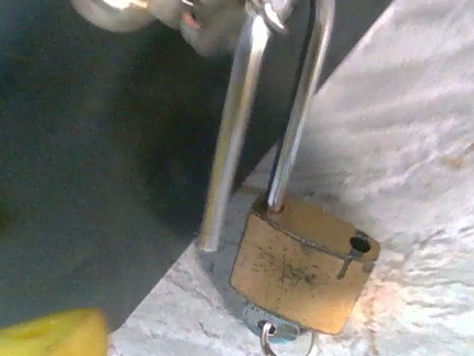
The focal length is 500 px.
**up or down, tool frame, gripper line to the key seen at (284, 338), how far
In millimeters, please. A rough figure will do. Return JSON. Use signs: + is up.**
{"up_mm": -30}

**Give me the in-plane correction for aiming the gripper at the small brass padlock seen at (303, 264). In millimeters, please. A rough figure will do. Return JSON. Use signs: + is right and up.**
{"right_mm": 2, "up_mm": 1}

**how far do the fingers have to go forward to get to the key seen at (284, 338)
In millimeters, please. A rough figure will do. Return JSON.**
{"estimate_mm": 28}

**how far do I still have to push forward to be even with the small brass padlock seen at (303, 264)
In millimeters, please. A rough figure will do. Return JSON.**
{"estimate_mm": 19}

